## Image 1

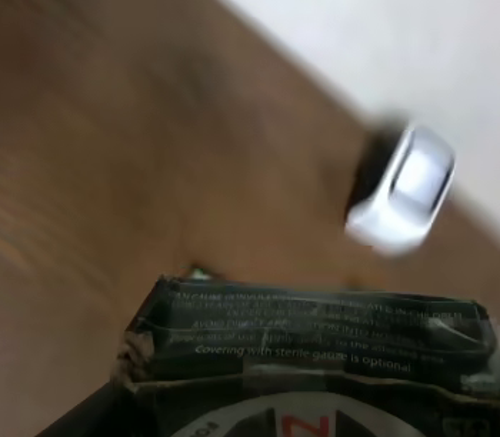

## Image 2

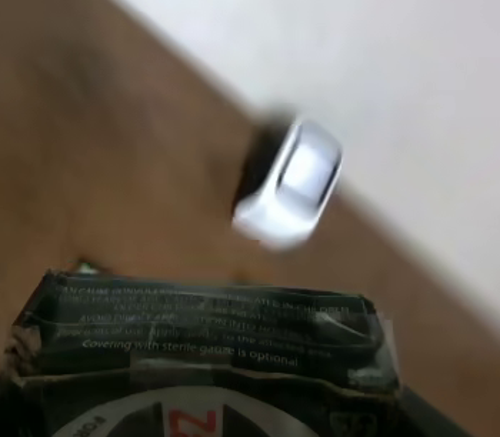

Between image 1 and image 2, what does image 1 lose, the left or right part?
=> Right
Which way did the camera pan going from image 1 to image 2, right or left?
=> Right
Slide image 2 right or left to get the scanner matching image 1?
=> Right
